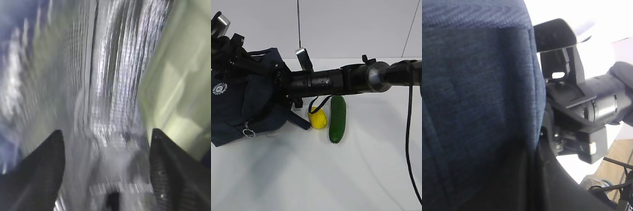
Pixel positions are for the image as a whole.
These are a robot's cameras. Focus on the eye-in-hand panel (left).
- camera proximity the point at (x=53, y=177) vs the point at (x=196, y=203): The point at (x=196, y=203)
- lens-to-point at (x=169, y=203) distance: 0.088 m
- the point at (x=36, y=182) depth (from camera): 0.076 m
